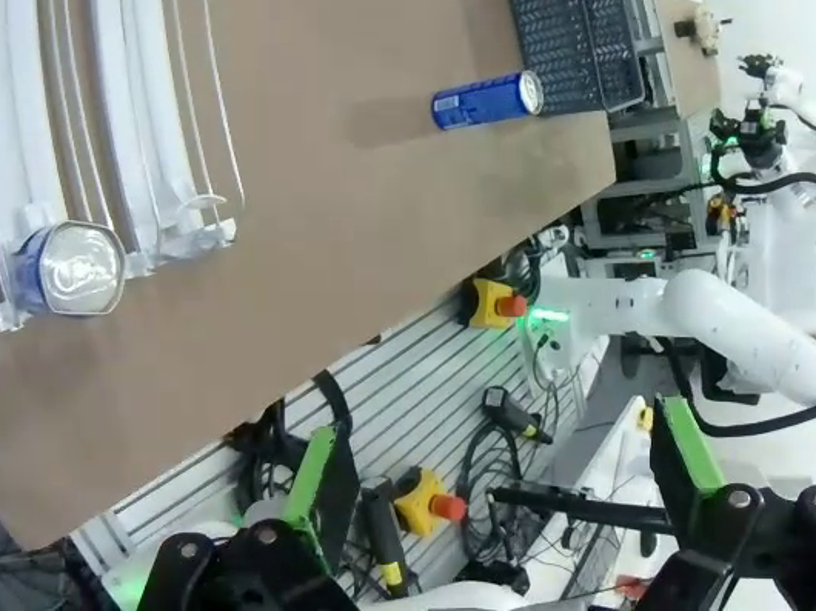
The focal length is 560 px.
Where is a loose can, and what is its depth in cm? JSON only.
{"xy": [488, 102], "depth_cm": 63.7}
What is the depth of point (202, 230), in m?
0.41
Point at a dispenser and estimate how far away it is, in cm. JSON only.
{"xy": [114, 57], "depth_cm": 34.5}
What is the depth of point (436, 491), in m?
0.79
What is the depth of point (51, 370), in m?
0.31
